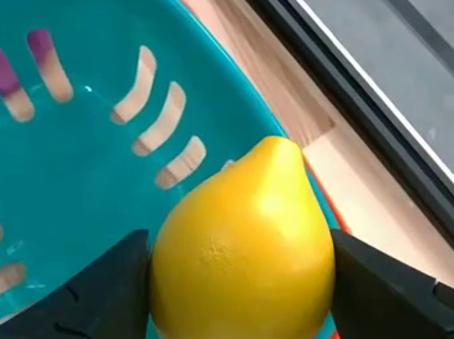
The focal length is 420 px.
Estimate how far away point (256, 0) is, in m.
0.325
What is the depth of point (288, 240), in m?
0.086
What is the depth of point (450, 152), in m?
1.364
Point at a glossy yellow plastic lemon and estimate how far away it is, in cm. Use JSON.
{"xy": [241, 267], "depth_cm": 8.4}
